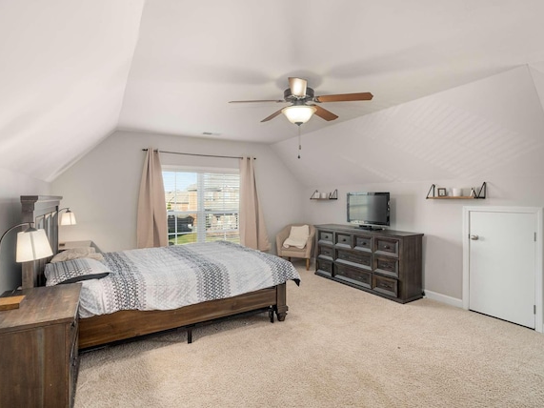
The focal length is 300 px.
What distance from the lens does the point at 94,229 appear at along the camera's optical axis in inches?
185

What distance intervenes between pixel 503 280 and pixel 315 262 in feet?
9.06

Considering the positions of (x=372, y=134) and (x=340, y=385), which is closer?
(x=340, y=385)

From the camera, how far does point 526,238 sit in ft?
10.9

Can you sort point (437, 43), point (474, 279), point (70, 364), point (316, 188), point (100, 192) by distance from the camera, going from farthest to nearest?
point (316, 188) > point (100, 192) > point (474, 279) > point (437, 43) > point (70, 364)

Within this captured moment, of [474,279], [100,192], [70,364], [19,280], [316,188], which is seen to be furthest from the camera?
[316,188]

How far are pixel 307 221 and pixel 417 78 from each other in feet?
13.6

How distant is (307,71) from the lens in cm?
259

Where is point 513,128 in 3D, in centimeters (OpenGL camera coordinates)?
(233, 73, -301)

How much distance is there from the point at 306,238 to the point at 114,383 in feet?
13.4

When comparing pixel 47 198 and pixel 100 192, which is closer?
pixel 47 198

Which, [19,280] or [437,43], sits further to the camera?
[19,280]

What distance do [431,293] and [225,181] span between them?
12.7 ft

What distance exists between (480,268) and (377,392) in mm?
2400

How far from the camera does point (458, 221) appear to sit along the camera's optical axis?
12.9 ft

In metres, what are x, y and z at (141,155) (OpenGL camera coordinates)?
(-2.19, 0.81, -5.03)

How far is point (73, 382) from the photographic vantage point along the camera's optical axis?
6.52ft

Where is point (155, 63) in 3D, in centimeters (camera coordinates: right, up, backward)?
(-94, 113, -242)

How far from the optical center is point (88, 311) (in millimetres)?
2428

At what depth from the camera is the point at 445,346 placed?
113 inches

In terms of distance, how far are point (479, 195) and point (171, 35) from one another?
12.1ft

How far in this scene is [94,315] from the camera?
8.07ft

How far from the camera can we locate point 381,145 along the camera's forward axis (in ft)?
14.0
